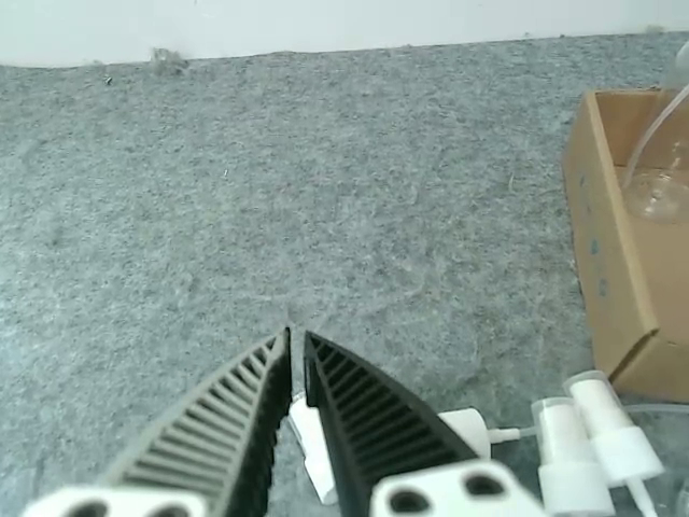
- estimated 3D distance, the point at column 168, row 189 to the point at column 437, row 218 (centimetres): 20
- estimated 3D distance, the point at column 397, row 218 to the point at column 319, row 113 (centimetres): 14
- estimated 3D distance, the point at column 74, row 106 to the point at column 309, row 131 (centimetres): 24
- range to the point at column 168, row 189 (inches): 14
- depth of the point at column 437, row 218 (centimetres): 32
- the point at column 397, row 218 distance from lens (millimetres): 326
